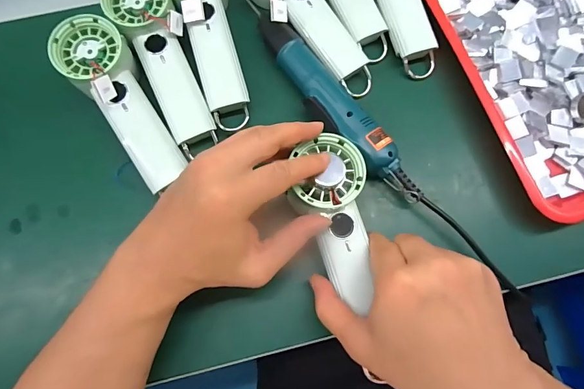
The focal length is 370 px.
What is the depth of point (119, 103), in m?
0.317
